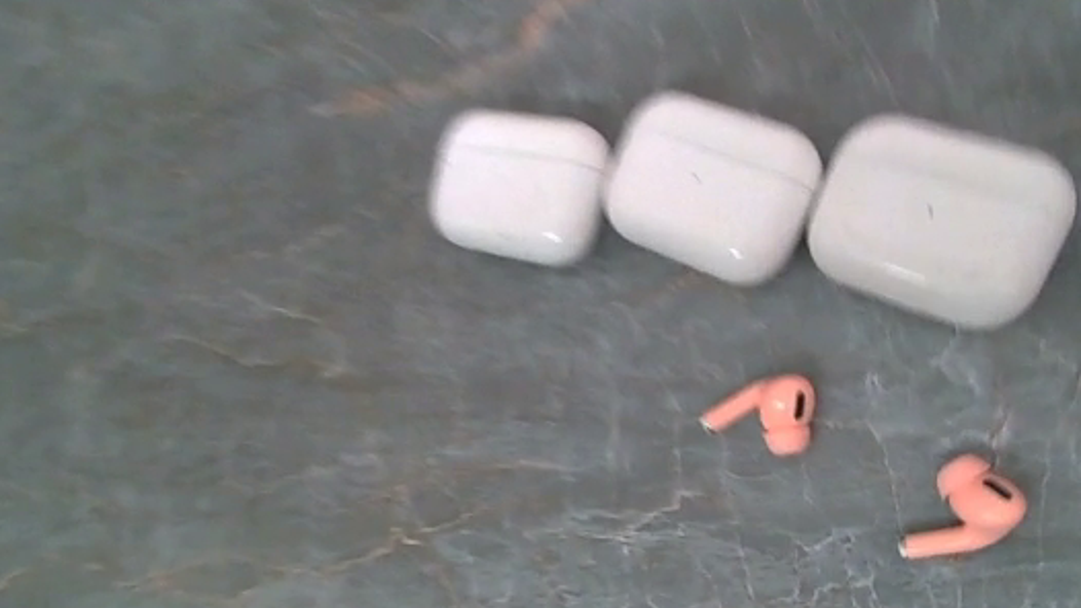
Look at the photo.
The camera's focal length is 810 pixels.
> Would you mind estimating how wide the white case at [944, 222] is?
5.9 centimeters.
